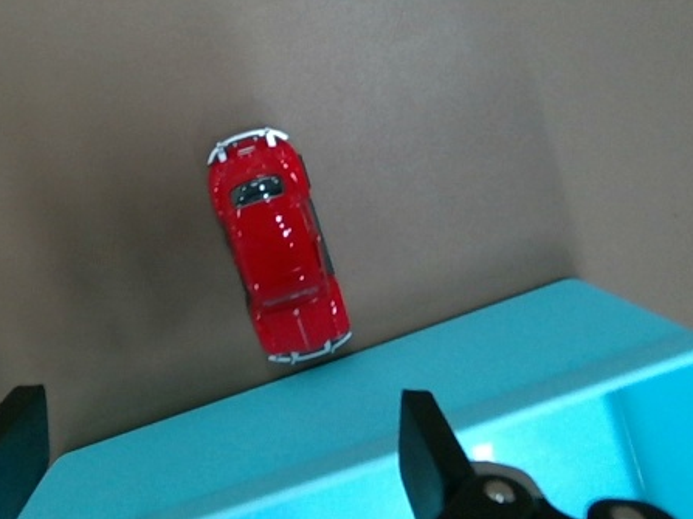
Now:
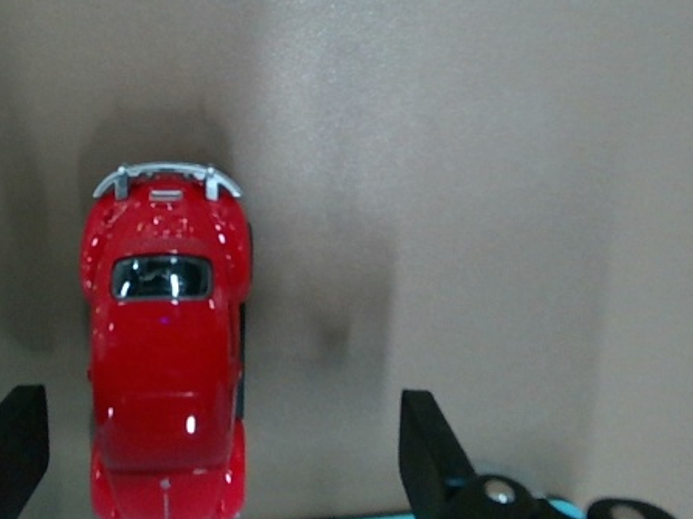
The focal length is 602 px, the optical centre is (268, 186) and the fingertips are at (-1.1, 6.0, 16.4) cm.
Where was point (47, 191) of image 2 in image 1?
[180, 171]
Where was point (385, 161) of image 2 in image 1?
[370, 93]
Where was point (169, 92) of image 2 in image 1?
[231, 94]
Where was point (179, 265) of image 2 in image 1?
[263, 182]
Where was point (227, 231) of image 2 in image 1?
[287, 161]
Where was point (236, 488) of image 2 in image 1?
[340, 309]
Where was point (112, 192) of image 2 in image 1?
[217, 159]
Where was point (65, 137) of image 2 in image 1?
[182, 138]
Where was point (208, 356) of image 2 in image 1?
[294, 226]
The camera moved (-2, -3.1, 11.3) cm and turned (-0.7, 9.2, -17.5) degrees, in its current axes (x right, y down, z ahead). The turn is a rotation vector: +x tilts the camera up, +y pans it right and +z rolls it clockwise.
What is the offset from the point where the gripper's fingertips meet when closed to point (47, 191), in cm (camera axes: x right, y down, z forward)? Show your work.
Same point in image 1: (180, 171)
Lens distortion: small
With the camera's turn undone = (180, 171) rotated by (0.7, -9.2, 17.5) degrees = (90, 121)
Shift in y = 121 - 191 = -70 px
Pixels from centre = 121 - 186 = -65 px
Depth = (focal length * move down - pixels from centre * move ahead) / shift = (602 * (-3.1) - (-65) * 11.3) / (-70) = (-1866.2 - (-734.5)) / (-70) = -1131.7 / (-70) = 16.2 cm
Right of the camera = (x - centre x) * depth / focal length = (47 - 268) * 16.2 / 602 = -5.9 cm
Down from the camera = (y - centre y) * depth / focal length = (191 - 186) * 16.2 / 602 = 0.1 cm
From the fingertips = (right, down, depth) - fingertips = (-5.9, 0.1, 16.2) - (-1.1, 6.0, 16.4) = (-4.8, -5.9, -0.2) cm
Between the fingers? no
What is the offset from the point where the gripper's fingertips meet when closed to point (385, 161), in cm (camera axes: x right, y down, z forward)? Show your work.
Same point in image 1: (370, 93)
Lens distortion: small
With the camera's turn undone = (370, 93) rotated by (0.7, -9.2, 17.5) degrees = (298, 107)
Shift in x = 298 - 385 = -87 px
Pixels from centre = 298 - 268 = 30 px
Depth = (focal length * move right - pixels from centre * move ahead) / shift = (602 * (-2) - 30 * 11.3) / (-87) = (-1204 - 339) / (-87) = -1543 / (-87) = 17.7 cm
Right of the camera = (x - centre x) * depth / focal length = (385 - 268) * 17.7 / 602 = 3.4 cm
Down from the camera = (y - centre y) * depth / focal length = (161 - 186) * 17.7 / 602 = -0.7 cm
From the fingertips = (right, down, depth) - fingertips = (3.4, -0.7, 17.7) - (-1.1, 6.0, 16.4) = (4.5, -6.7, 1.3) cm
Between the fingers? no
